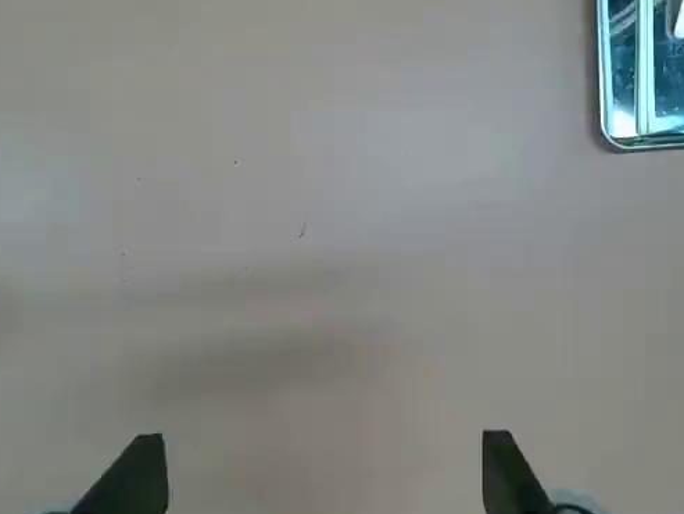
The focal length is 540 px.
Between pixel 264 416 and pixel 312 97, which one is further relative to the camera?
pixel 264 416

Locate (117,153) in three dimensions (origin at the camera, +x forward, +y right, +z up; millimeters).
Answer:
(561, -233, 108)

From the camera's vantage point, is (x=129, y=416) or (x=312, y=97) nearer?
(x=312, y=97)

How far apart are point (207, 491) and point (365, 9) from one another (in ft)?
1.76

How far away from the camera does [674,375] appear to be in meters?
0.56

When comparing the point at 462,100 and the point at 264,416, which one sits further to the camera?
the point at 264,416

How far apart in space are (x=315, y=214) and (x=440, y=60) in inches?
7.91

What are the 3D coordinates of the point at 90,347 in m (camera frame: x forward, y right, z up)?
(0.585, -0.269, -0.098)

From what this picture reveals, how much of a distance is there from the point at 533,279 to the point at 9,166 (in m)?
0.56

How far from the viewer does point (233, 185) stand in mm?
559

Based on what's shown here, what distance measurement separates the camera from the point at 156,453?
15.1cm

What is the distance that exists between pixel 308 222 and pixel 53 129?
0.28 m

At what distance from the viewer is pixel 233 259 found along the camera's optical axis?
1.860 ft

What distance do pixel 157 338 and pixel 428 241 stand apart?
305mm

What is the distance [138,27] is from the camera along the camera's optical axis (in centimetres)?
54.6

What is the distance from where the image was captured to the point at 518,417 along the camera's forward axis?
0.57m

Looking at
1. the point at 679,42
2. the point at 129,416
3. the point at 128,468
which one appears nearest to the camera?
the point at 128,468

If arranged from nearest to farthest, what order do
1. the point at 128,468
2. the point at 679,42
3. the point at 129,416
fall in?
the point at 128,468 → the point at 679,42 → the point at 129,416

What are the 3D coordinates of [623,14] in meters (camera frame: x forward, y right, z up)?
(0.518, 0.281, 0.241)

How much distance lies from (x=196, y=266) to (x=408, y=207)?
0.23 m

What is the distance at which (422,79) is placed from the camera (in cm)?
53.8

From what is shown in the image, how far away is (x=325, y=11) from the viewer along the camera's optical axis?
536 millimetres

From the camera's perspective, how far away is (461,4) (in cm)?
52.8
